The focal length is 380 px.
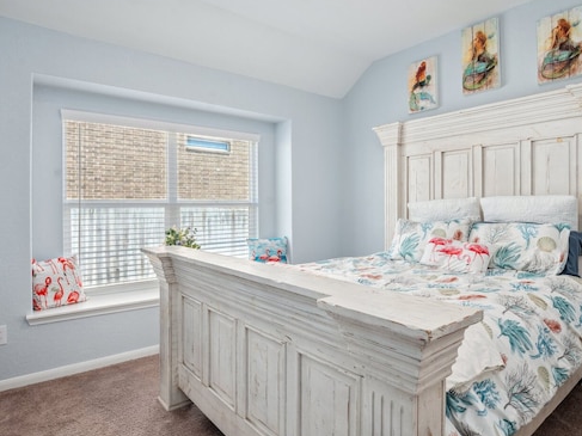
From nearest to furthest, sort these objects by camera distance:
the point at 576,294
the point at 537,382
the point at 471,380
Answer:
the point at 471,380 < the point at 537,382 < the point at 576,294

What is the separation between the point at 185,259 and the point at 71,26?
6.34 feet

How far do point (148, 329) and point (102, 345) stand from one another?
0.35 meters

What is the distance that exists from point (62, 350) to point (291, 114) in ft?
9.21

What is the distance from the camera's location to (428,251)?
2.57 m

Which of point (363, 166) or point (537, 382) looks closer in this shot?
point (537, 382)

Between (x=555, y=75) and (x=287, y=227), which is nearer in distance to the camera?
(x=555, y=75)

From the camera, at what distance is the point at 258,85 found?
142 inches

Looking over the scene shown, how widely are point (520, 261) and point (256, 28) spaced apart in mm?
2624

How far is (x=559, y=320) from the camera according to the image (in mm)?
1718

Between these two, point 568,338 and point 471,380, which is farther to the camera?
point 568,338

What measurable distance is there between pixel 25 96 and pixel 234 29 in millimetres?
1563

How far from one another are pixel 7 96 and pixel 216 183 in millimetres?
1771

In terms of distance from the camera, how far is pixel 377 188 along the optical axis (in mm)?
3892

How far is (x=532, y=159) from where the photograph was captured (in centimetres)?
272

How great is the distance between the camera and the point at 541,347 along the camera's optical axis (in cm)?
149

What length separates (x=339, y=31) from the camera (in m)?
3.30

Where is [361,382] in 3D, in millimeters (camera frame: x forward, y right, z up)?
(958, 181, -422)

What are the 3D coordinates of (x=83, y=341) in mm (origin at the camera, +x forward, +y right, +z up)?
(2703, -1480, -878)

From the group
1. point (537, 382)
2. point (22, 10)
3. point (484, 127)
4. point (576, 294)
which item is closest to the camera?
point (537, 382)

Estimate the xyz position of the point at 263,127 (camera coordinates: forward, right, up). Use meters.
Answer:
(4.05, -0.29, 0.96)

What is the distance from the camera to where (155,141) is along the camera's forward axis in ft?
11.1

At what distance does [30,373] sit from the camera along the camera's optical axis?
2.50m
